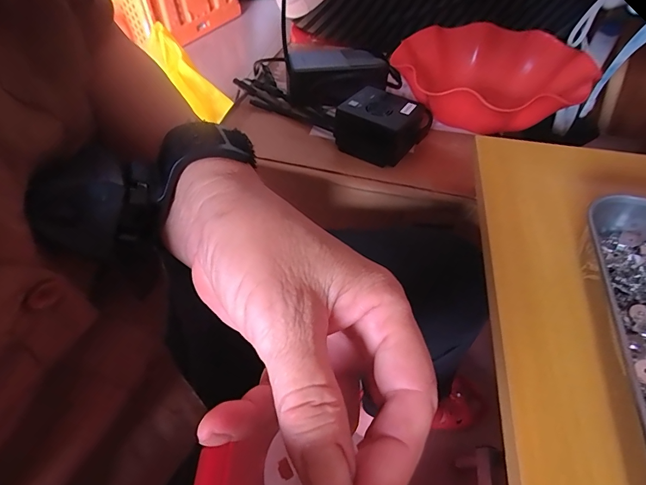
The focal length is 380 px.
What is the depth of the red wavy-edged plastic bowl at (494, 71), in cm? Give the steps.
Endpoints: (389, 59), (592, 89)
Actual size ≈ 25.3 cm
Size in the image = sqrt((592 - 389)^2 + (89 - 59)^2) = 205 px
Distance = focal length * actual size / size in the image = 380 * 25.3 / 205 = 46.9 cm
